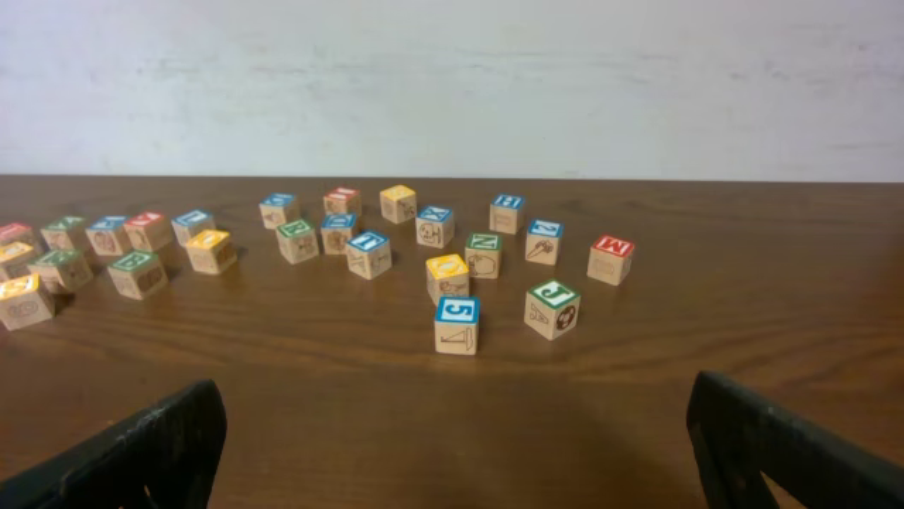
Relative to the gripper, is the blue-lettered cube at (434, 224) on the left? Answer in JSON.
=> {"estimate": true}
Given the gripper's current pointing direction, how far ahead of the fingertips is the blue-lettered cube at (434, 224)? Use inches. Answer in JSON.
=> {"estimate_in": 13.9}
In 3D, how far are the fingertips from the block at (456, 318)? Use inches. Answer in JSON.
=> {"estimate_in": 9.1}
